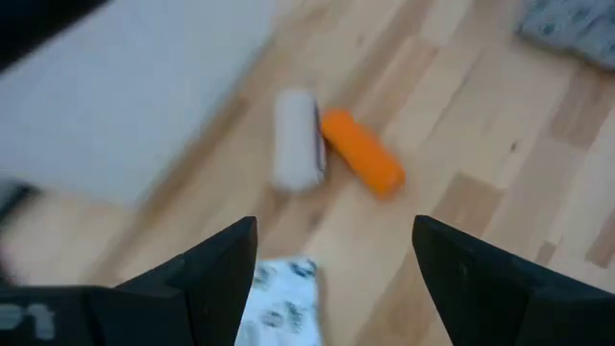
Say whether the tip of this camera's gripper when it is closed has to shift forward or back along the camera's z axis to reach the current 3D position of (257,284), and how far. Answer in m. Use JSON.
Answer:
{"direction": "forward", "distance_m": 0.162}

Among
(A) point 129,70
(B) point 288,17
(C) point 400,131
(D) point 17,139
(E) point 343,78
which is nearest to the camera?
(D) point 17,139

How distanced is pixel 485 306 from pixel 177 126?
1.271 feet

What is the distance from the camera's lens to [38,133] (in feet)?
0.821

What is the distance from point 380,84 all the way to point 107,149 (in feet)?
1.023

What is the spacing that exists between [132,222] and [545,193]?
45.4 centimetres

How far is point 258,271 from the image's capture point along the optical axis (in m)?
0.277

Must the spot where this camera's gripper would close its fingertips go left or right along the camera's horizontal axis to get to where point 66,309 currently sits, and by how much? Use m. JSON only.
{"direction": "left", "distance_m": 0.038}

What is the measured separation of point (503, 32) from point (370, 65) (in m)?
0.159

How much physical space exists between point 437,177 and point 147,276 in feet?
0.980

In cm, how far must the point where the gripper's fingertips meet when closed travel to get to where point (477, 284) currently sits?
4.8

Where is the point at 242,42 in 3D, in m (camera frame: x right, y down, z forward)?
(-0.090, -0.178, 0.414)

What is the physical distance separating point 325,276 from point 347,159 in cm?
12.0

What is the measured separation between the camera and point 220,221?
35.7cm

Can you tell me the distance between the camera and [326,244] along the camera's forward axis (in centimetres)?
31.4

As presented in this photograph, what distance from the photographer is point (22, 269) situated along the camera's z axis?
0.400 metres

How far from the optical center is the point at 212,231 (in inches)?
13.93

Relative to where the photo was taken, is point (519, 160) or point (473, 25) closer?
point (519, 160)

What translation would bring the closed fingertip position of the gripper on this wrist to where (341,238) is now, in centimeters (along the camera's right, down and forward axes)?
(2.2, 4.4, 20.3)

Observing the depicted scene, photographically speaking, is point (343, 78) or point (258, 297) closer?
point (258, 297)

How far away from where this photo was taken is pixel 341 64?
0.410 m

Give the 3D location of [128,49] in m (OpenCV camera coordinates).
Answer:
(-0.164, -0.115, 0.279)

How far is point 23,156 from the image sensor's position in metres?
0.250

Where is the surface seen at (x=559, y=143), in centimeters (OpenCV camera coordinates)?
(24.2, -3.1, 29.7)

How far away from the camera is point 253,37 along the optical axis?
42.7 cm

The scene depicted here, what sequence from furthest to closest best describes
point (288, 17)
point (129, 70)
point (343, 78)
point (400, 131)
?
point (288, 17) → point (343, 78) → point (400, 131) → point (129, 70)

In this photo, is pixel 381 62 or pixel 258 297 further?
pixel 381 62
